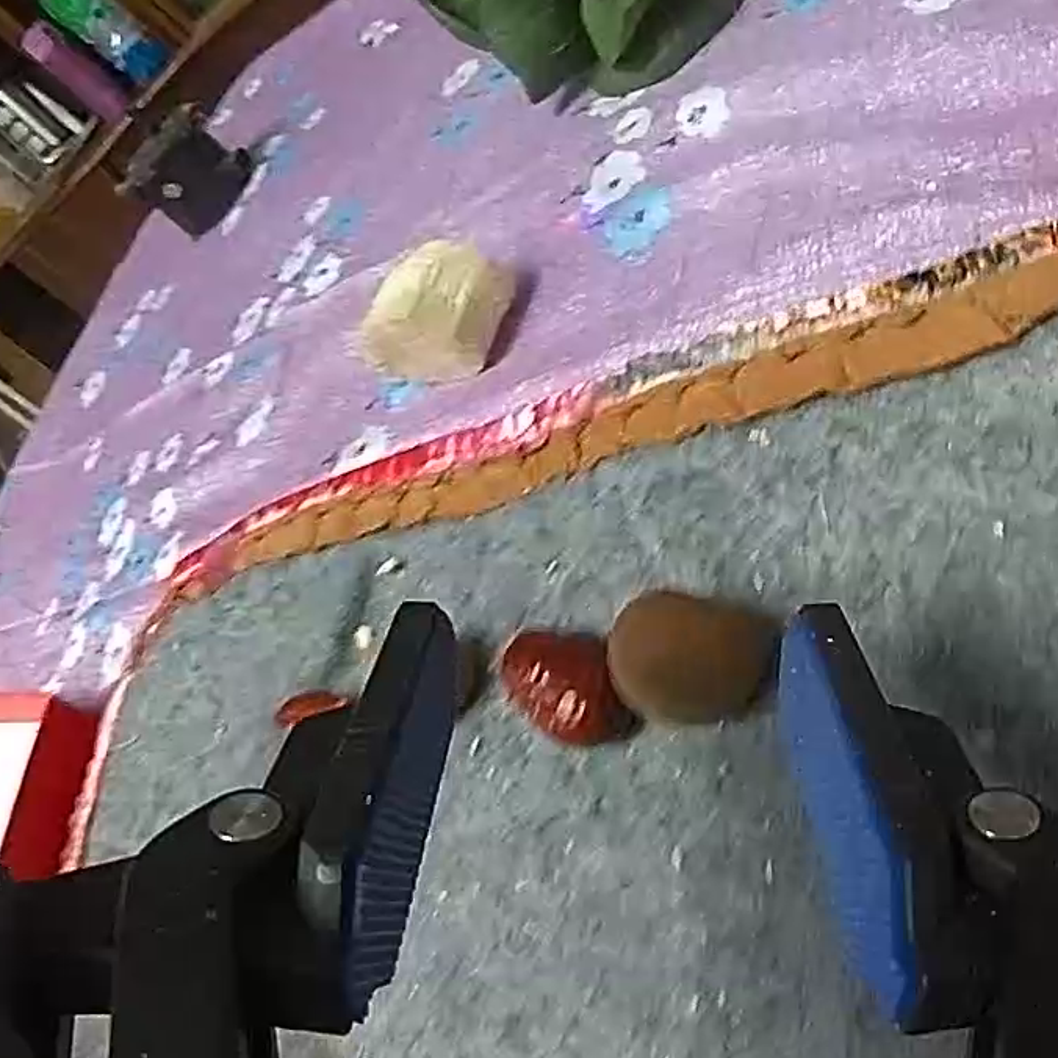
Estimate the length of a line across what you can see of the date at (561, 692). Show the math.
Physical size ≈ 2.4 cm
Edge pixels: (538, 629), (582, 745)
Size in the image = √((582 - 538)² + (745 - 629)²) = 124 px
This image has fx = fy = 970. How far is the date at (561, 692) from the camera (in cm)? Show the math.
Depth = focal length · physical size / size in the image = 970 · 2.4 / 124 = 18.8 cm
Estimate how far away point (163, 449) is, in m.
0.41
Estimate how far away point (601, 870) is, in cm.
16.1
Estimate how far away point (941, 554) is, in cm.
15.7
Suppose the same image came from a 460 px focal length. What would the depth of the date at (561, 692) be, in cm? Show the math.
Depth = focal length · physical size / size in the image = 460 · 2.4 / 124 = 8.9 cm
